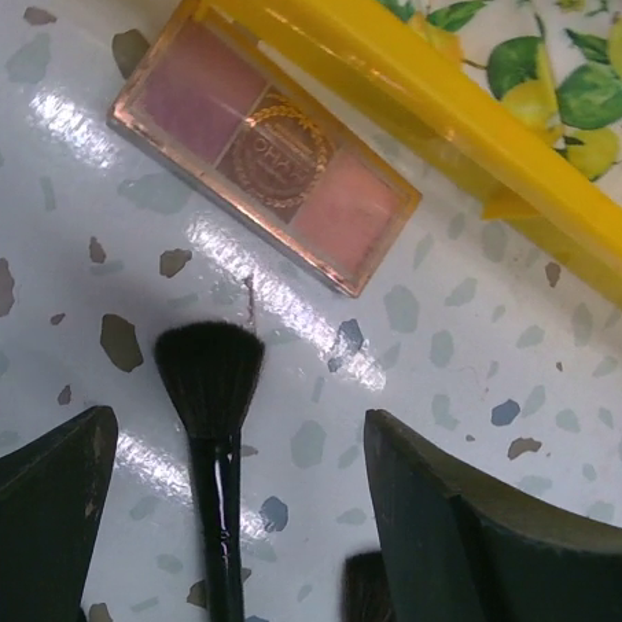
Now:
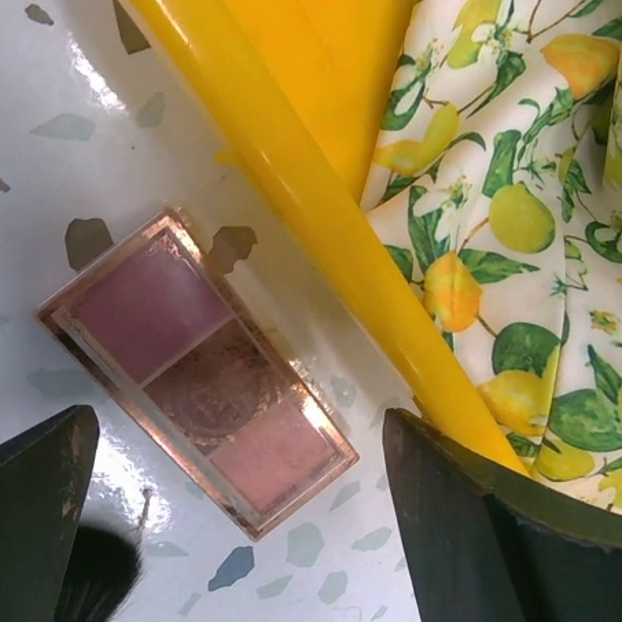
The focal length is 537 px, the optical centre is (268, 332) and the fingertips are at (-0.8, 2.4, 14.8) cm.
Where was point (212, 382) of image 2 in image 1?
[271, 144]
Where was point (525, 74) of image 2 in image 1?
out of view
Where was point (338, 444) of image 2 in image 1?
[399, 185]
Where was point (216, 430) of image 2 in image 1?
[289, 190]
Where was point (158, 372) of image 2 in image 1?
[225, 149]
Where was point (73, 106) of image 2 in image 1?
out of view
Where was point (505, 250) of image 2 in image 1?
out of view
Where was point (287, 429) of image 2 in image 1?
[351, 178]
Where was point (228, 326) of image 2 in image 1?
[269, 92]
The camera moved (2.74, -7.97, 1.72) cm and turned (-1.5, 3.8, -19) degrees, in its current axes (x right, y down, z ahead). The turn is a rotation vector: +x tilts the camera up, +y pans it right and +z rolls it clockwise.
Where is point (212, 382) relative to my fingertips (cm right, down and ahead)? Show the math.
In image 1: (271, 144)
Lens distortion: small
Corrected for the turn = (271, 144) rotated by (1.5, -3.8, 19) degrees = (300, 134)
Shift in y = 134 - 382 = -248 px
Pixels from centre = 134 - 332 = -198 px
Depth = (focal length * move down - pixels from centre * move ahead) / shift = (537 * (-7.97) - (-198) * 1.72) / (-248) = (-4279.89 - (-340.56)) / (-248) = -3939.33 / (-248) = 15.9 cm
Right of the camera = (x - centre x) * depth / focal length = (212 - 268) * 15.9 / 537 = -1.7 cm
Down from the camera = (y - centre y) * depth / focal length = (382 - 332) * 15.9 / 537 = 1.5 cm
From the fingertips = (right, down, depth) - fingertips = (-1.7, 1.5, 15.9) - (-0.8, 2.4, 14.8) = (-0.9, -0.9, 1.1) cm
Is that point where the fingertips would close? maybe
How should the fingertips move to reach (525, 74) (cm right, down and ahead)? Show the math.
In image 1: out of view, so can't triangulate
Depth ≈ 14.6 cm
Right of the camera = (x - centre x) * depth / focal length = (525 - 268) * 14.6 / 537 = 7.0 cm
Down from the camera = (y - centre y) * depth / focal length = (74 - 332) * 14.6 / 537 = -7.0 cm
From the fingertips = (right, down, depth) - fingertips = (7.0, -7.0, 14.6) - (-0.8, 2.4, 14.8) = (7.8, -9.4, -0.2) cm
Is that point where the fingertips would close? no
